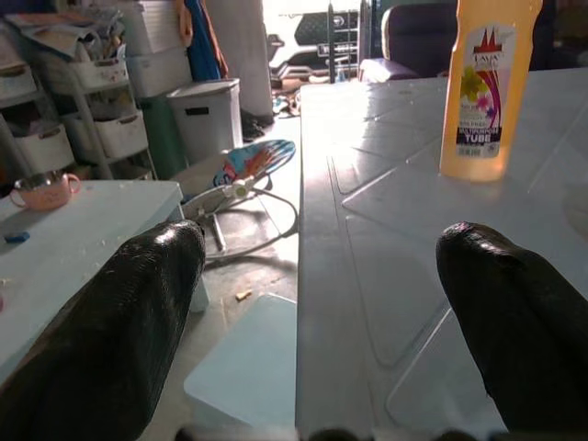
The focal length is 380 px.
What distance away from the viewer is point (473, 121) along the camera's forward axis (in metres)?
0.292

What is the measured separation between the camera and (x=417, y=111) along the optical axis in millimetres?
532

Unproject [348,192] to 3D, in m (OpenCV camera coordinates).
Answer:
(0.043, -0.023, 0.312)

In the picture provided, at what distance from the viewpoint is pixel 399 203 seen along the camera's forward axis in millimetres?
287

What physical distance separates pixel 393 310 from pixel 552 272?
0.123m

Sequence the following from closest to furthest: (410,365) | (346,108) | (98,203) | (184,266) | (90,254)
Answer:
(184,266)
(410,365)
(346,108)
(90,254)
(98,203)

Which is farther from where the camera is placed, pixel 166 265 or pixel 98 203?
pixel 98 203

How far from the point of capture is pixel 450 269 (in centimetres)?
9.6

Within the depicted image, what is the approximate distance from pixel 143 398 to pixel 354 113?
1.720 ft

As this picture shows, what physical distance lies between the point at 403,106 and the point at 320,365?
1.608 ft

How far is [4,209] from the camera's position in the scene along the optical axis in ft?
3.178

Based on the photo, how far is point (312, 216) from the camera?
0.277m

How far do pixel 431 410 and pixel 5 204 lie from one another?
3.929 feet

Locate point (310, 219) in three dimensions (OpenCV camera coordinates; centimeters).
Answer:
(1.0, -0.1, 27.4)

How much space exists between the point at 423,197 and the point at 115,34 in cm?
155.3

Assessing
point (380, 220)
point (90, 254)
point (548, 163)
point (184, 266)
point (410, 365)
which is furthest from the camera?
point (90, 254)

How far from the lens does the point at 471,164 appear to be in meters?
0.307

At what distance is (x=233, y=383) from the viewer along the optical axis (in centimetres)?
65.0

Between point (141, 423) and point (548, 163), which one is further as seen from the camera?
point (548, 163)

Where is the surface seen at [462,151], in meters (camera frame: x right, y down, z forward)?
(0.136, -0.057, 0.307)

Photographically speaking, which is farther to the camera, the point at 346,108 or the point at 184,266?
the point at 346,108

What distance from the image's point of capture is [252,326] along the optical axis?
0.772m

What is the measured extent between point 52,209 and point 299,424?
1.022 metres
